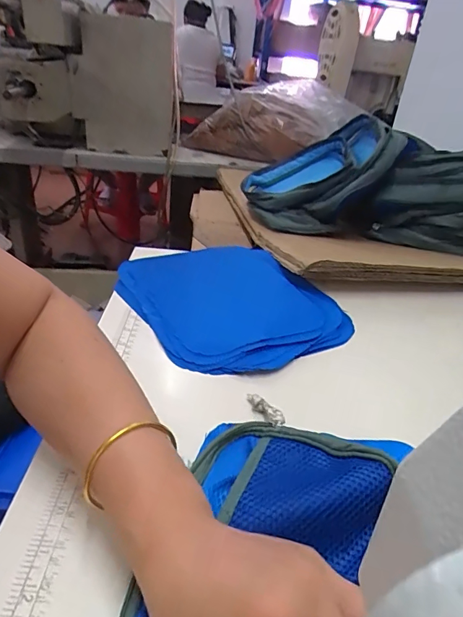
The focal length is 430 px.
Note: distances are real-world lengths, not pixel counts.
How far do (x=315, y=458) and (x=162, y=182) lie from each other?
235.1cm

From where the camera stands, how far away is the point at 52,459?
312mm

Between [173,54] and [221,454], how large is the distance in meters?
1.017

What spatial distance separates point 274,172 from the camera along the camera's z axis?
2.890ft

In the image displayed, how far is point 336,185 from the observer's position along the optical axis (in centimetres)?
74.6

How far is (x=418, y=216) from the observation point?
2.397ft

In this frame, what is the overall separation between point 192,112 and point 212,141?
28.1 centimetres

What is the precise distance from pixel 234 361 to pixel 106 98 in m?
0.890

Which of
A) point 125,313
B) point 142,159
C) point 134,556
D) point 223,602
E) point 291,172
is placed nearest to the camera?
point 223,602

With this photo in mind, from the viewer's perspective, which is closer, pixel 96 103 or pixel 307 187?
pixel 307 187

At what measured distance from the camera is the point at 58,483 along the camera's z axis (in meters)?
0.304

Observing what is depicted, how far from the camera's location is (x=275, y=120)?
1126mm

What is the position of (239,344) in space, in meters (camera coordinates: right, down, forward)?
(0.009, 0.037, 0.442)

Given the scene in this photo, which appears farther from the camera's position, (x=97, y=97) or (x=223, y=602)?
(x=97, y=97)

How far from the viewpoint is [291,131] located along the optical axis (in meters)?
1.218

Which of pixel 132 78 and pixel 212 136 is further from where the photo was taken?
pixel 212 136

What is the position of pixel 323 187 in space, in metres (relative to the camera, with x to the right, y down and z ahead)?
(0.162, -0.213, 0.751)

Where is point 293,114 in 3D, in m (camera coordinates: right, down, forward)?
(0.173, -0.539, 1.185)

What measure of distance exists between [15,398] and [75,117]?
0.999 meters

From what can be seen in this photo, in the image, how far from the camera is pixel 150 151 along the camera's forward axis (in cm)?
113.0

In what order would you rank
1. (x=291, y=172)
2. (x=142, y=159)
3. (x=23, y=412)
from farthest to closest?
(x=142, y=159) → (x=291, y=172) → (x=23, y=412)

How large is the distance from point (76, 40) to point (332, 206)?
2.395ft

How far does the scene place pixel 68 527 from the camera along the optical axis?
27.5 centimetres
